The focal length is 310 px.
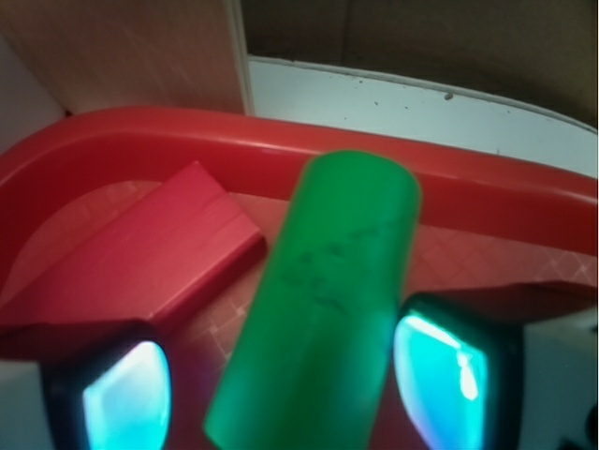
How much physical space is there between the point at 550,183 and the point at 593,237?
0.095 feet

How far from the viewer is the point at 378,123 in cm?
10.2

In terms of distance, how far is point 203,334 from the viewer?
0.249ft

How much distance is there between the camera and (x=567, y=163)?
9.9cm

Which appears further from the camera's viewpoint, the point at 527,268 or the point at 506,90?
the point at 506,90

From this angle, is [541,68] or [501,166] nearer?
[501,166]

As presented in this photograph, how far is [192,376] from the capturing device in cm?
7.3

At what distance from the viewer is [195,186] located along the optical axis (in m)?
0.077

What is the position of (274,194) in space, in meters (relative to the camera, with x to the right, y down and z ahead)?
(-0.003, -0.010, 0.087)

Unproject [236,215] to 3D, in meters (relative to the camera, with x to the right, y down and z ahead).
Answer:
(-0.012, -0.003, 0.075)

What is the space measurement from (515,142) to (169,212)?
11.4 centimetres

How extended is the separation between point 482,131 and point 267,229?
82mm

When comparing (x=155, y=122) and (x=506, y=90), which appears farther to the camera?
(x=506, y=90)

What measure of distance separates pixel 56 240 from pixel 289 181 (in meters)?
0.068

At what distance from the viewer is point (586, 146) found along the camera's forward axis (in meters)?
0.102

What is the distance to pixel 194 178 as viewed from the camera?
7.8cm

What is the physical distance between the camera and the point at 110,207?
0.087 m
